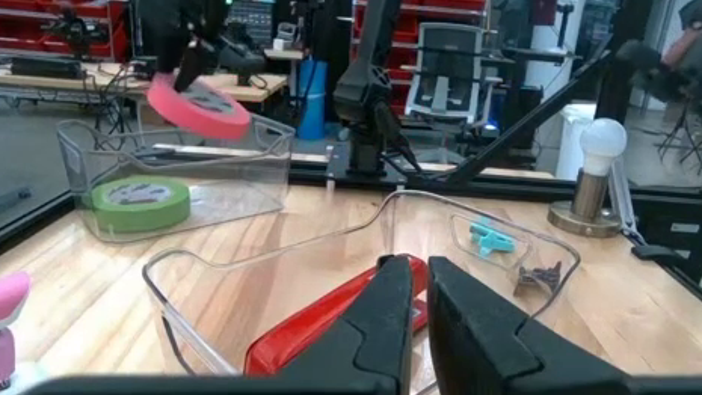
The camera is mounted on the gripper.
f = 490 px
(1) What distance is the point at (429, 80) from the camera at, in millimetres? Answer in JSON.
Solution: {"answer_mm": 3377}
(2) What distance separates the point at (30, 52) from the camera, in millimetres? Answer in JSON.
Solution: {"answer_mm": 2120}
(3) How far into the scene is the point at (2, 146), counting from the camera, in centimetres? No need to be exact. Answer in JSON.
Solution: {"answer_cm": 359}
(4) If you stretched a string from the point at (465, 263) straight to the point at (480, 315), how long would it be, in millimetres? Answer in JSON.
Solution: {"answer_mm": 489}
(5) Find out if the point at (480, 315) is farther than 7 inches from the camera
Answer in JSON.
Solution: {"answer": false}
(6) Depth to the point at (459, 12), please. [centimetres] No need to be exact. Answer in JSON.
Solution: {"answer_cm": 358}
